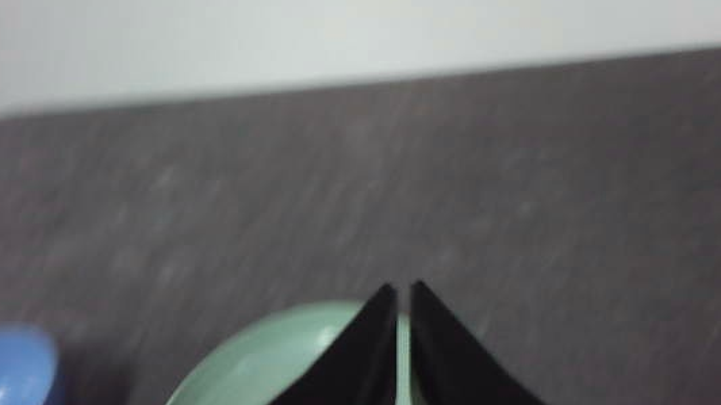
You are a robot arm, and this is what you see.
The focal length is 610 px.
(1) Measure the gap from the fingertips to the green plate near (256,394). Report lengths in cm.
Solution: 34.7 cm.
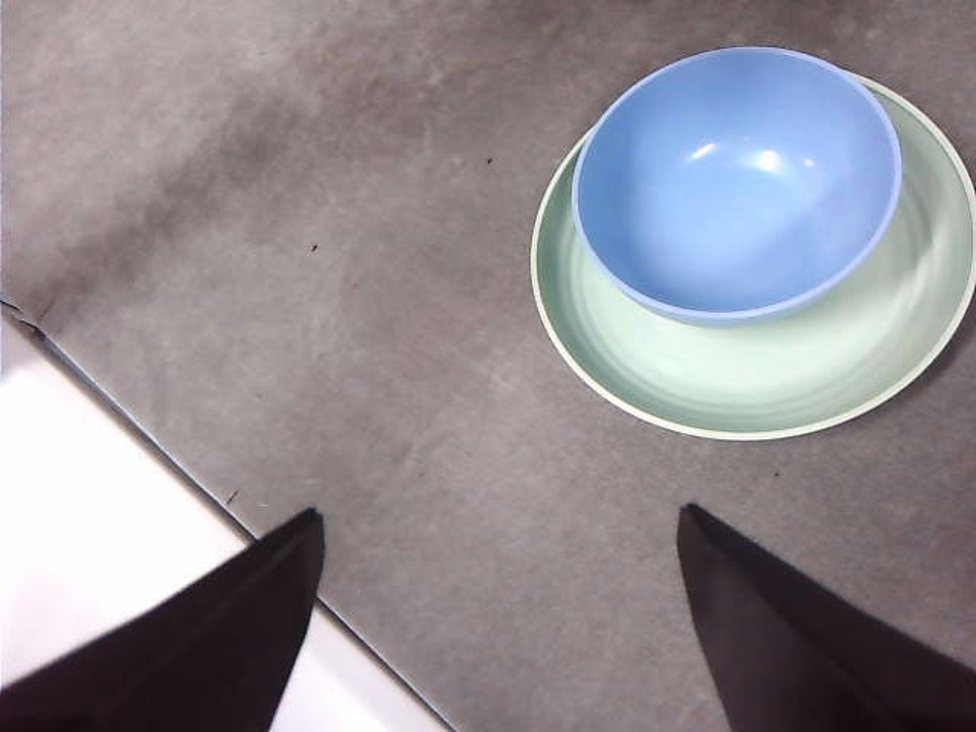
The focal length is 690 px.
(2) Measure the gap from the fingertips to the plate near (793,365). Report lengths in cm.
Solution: 24.5 cm.
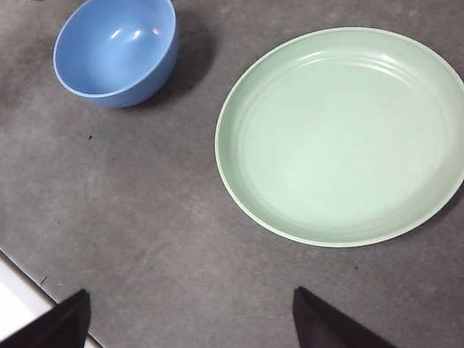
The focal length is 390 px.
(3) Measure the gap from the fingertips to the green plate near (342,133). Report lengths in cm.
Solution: 27.7 cm.
